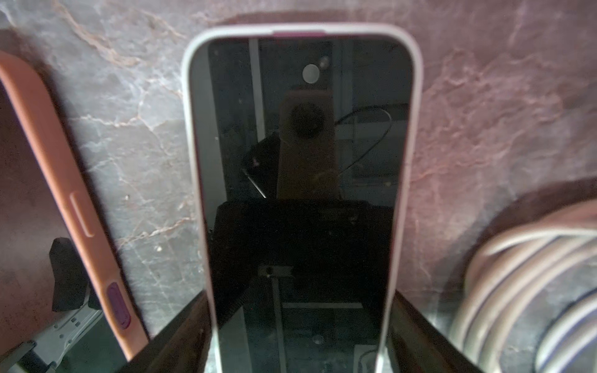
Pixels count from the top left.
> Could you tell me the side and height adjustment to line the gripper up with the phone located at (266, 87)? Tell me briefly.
Go 1.0 centimeters to the left and 8.3 centimeters up.
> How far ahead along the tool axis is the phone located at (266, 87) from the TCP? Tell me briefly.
Looks like 1.5 centimeters.
